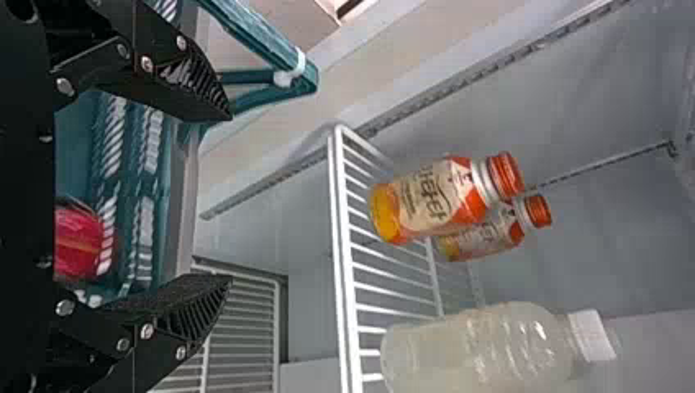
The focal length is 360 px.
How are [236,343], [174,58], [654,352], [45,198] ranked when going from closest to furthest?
[45,198], [174,58], [654,352], [236,343]

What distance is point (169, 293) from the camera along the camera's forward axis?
137 millimetres

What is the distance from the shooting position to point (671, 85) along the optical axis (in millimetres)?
351

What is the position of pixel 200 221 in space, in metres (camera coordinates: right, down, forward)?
(-0.235, 0.042, 0.549)

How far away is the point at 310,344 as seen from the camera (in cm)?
77.6

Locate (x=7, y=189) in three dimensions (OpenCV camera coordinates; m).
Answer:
(-0.072, -0.001, 0.074)

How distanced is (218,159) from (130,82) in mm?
300

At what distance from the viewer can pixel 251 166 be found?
0.417 m

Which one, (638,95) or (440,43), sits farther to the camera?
(638,95)

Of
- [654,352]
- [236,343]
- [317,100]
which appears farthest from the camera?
[236,343]

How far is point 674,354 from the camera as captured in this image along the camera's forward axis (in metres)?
0.394

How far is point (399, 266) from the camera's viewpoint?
1.228ft

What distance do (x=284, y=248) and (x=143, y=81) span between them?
22.98 inches

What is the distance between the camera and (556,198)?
523 mm

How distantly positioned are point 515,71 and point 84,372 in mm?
349

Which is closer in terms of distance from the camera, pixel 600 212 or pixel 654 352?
pixel 654 352

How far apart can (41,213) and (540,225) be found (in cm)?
42.3

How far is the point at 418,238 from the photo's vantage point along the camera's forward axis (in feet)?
1.076

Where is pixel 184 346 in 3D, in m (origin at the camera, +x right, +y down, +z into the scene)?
(-0.062, 0.055, 0.129)

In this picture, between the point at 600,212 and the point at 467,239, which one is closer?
the point at 467,239

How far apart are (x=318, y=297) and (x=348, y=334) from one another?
0.564 metres

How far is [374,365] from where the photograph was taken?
0.275 meters

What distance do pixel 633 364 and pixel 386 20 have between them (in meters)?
0.471
